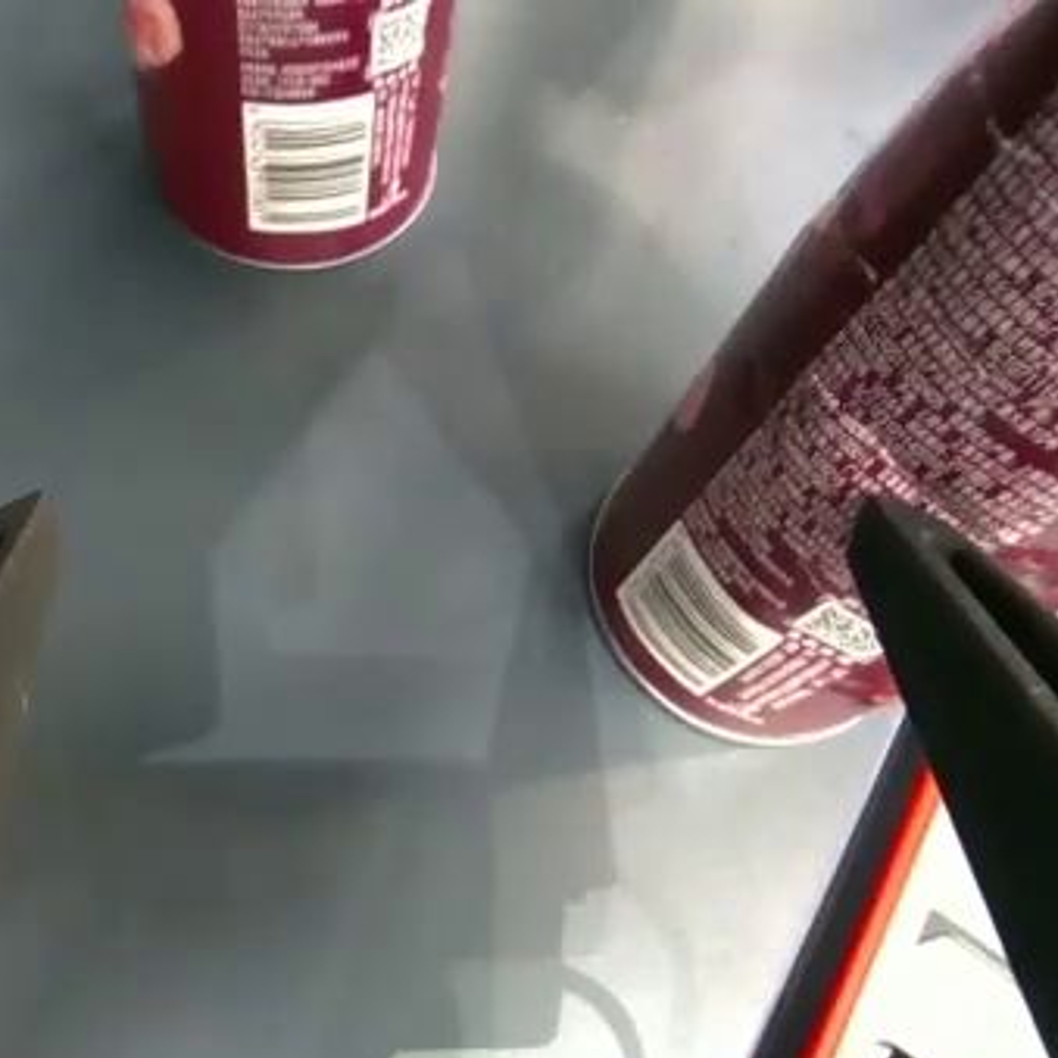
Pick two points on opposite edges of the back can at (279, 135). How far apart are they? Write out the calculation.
True span ~ 6.1 cm
Edges: (145, 135), (435, 135)
Span in pixels = 435 - 145 = 290 px
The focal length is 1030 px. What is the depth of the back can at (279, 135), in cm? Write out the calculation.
Depth = focal length * true span / span in pixels = 1030 * 6.1 / 290 = 21.7 cm
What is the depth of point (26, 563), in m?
0.114
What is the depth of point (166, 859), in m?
0.184
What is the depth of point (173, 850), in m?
0.184
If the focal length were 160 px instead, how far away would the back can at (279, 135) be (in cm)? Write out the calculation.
Depth = focal length * true span / span in pixels = 160 * 6.1 / 290 = 3.4 cm
